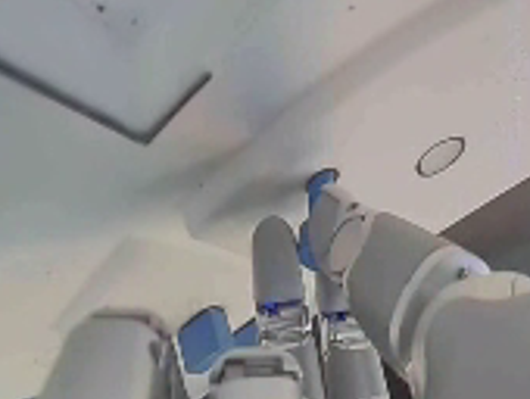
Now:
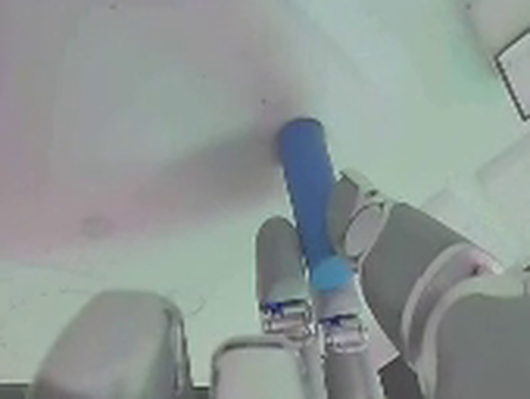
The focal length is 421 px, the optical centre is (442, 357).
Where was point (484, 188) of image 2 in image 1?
[204, 232]
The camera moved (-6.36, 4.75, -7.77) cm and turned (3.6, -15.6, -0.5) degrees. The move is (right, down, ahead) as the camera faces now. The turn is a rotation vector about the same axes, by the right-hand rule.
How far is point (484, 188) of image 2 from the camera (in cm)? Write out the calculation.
Match in image 1: (204, 232)
Lens distortion: too large to triangulate
Depth by eye ≈ 21.7 cm
